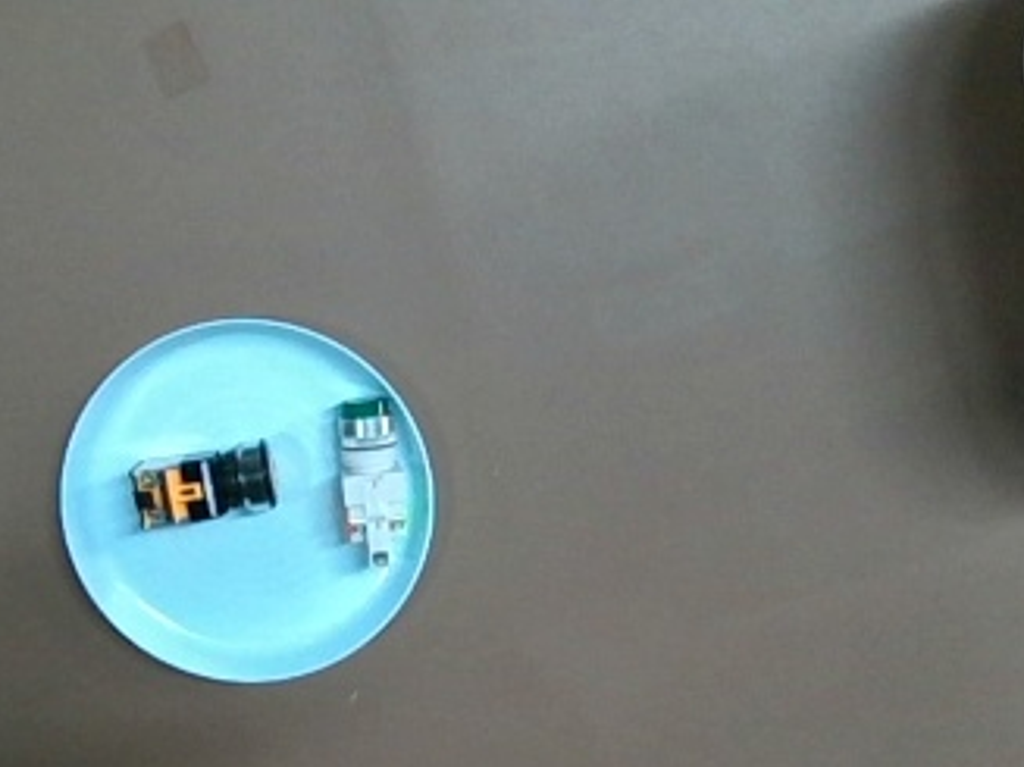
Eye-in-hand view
Q: Check this for me: is the light blue plate at (245, 593) wider than 29 cm?
A. Yes B. No
A: B
Q: The light blue plate at (245, 593) needs to end up where the component at (183, 489) is; how far left/right, up/down and forward/back should it go by the camera's axes?
A. right: 3 cm, up: 5 cm, back: 4 cm B. right: 3 cm, down: 5 cm, back: 4 cm C. left: 3 cm, up: 5 cm, back: 4 cm D. left: 3 cm, down: 5 cm, back: 4 cm
A: C
